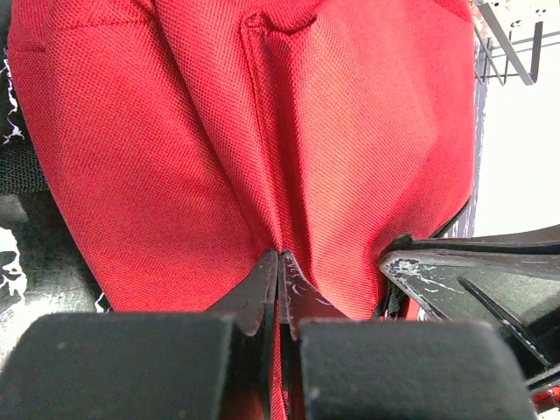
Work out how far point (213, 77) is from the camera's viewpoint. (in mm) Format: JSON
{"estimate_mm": 118}
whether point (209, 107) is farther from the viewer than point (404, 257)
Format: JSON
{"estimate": false}
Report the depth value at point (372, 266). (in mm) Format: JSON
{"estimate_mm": 181}
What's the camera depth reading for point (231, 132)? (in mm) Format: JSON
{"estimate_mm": 126}
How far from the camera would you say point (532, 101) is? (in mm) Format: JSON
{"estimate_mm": 724}
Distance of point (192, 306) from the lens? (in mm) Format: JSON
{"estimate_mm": 167}
